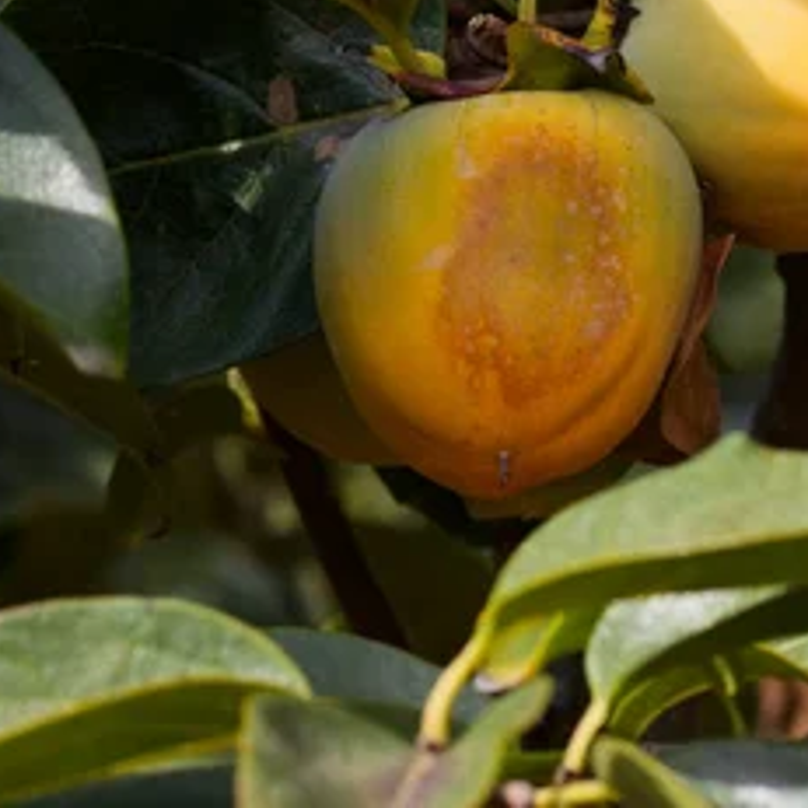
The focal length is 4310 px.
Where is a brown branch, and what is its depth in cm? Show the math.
Pixel: (334, 540)
Endpoints: (267, 417), (390, 645)
Size in the image = √((390 - 267)² + (645 - 417)²) = 259 px
True size ≈ 5.5 cm
Depth = focal length · true size / size in the image = 4310 · 5.5 / 259 = 91.5 cm
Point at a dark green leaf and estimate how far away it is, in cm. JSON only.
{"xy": [757, 529], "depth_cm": 59.0}
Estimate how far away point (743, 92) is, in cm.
71.2
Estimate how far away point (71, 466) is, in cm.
119.2
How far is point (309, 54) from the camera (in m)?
0.739
